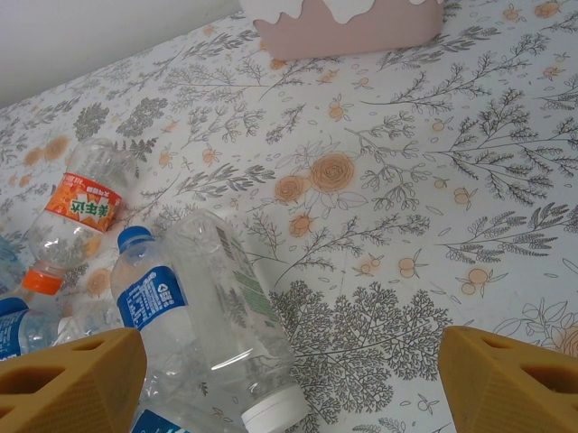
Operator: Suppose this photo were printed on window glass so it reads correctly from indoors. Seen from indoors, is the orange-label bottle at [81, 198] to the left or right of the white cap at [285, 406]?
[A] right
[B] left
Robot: [B]
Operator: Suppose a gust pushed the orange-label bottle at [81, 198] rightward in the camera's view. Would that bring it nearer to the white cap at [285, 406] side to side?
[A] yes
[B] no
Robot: [A]
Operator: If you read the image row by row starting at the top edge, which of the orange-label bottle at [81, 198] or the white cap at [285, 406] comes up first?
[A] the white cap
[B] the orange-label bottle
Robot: [B]
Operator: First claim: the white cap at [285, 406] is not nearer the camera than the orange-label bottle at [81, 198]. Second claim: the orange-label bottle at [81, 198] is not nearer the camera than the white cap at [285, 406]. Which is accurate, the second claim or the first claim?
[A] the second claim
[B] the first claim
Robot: [A]
